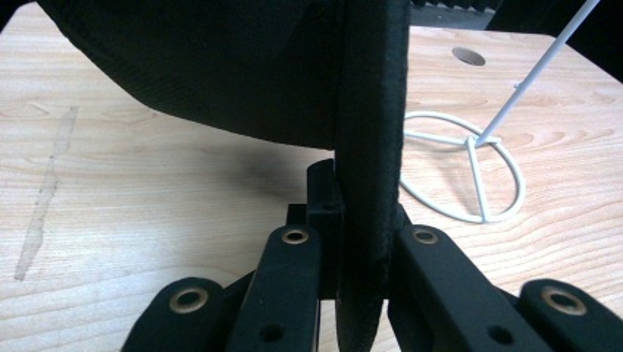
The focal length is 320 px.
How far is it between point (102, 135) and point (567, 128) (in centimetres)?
48.8

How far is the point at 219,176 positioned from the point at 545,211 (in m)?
0.281

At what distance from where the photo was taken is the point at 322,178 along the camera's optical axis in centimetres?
10.0

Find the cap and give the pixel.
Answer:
(243,66)

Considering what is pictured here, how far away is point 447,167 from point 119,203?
26.7 cm

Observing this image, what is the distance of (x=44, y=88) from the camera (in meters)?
0.266

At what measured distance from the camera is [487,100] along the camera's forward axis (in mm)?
386

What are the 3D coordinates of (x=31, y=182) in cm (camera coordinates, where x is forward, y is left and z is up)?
(20.9, 18.5, -0.4)

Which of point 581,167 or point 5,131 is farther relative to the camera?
point 581,167

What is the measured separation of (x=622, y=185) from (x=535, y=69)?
0.211 metres

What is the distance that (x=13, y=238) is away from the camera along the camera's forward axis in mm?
185

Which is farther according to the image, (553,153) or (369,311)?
(553,153)

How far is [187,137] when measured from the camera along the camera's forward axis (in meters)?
0.259

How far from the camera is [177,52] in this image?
0.124 m

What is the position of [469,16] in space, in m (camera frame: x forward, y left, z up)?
(2.242, -1.118, 1.132)

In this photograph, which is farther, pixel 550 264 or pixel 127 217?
pixel 550 264

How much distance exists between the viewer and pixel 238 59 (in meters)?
0.121

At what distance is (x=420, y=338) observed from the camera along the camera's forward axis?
0.065 meters
